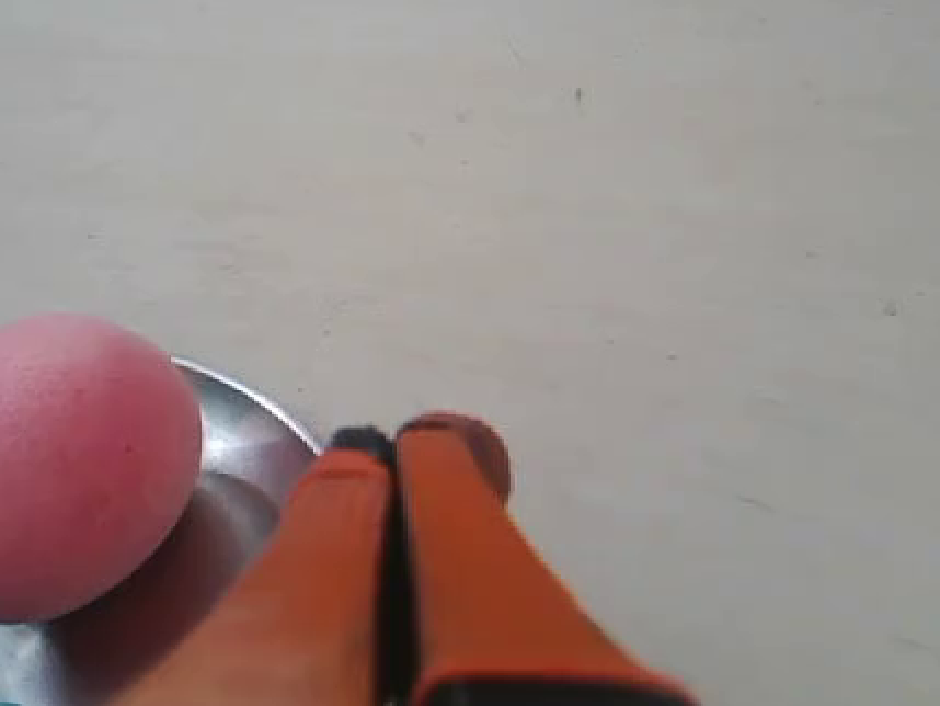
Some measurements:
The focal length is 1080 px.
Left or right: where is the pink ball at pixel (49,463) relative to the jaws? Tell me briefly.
The pink ball at pixel (49,463)? left.
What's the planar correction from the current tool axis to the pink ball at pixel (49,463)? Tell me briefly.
Move 0.086 m left and 0.081 m down.
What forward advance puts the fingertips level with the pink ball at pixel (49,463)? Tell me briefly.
0.133 m along the approach axis.
